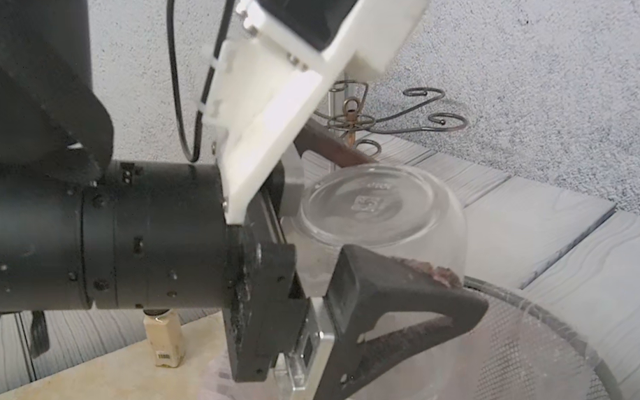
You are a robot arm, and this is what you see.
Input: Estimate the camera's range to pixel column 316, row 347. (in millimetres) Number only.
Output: 158
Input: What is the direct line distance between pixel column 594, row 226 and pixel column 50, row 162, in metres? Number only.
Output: 0.567
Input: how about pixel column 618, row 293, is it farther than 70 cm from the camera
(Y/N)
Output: N
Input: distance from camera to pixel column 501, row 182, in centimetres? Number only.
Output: 65.3
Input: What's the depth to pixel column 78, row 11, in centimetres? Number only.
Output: 15.0
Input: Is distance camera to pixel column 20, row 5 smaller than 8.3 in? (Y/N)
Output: Y
